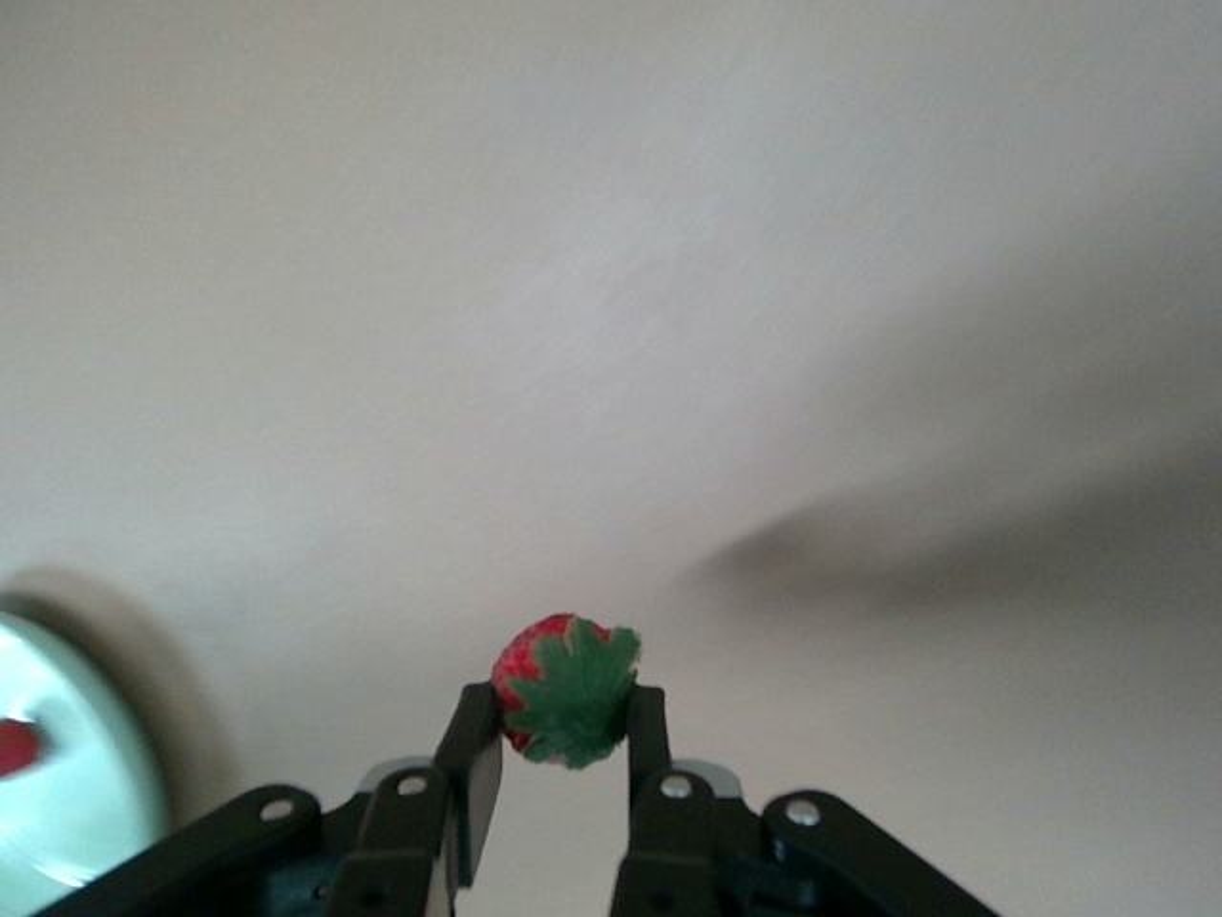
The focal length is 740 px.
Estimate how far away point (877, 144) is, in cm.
19.7
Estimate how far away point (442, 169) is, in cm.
24.5
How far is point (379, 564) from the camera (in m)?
0.291
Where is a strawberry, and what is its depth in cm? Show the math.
Position in the image: (564, 690)
Edge pixels: (547, 763), (575, 615)
Size in the image = √((575 − 547)² + (763 − 615)²) = 151 px
Real size ≈ 3.0 cm
Distance = focal length × real size / size in the image = 740 × 3.0 / 151 = 14.7 cm
